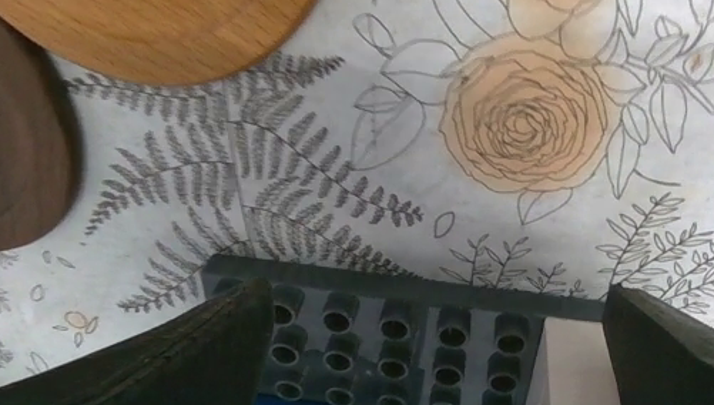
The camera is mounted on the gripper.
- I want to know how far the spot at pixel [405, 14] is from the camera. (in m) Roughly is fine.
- Maybe 0.13 metres.
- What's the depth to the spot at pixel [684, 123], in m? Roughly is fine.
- Estimated at 0.13 metres.
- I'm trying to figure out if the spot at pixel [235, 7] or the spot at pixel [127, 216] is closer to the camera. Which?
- the spot at pixel [235, 7]
